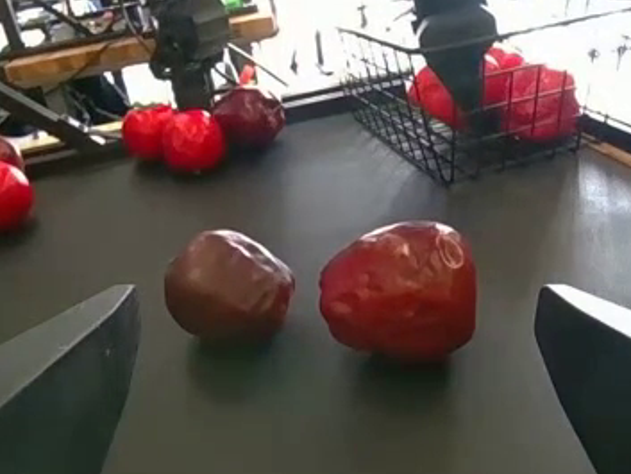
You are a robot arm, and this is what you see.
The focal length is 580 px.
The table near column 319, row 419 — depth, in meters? roughly 0.305 meters
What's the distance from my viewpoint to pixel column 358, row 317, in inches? roughly 12.3 inches
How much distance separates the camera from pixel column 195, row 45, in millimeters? roughly 656 millimeters
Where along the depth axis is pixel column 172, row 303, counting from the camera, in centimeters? roughly 35.3 centimeters
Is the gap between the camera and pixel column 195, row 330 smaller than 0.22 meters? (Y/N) N
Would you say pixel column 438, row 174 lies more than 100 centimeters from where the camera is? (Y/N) N
